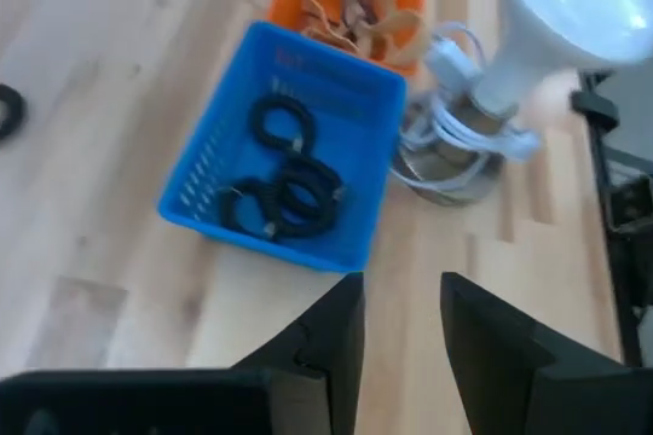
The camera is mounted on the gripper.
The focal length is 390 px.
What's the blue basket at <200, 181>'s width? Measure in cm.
11.3cm or so.
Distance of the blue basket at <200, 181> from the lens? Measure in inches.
Looks like 9.3in.
